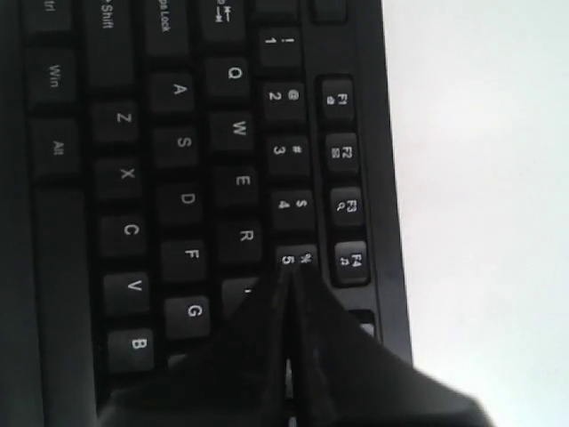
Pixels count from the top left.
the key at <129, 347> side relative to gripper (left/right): left
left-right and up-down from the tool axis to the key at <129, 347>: left 5.1 cm and down 2.1 cm
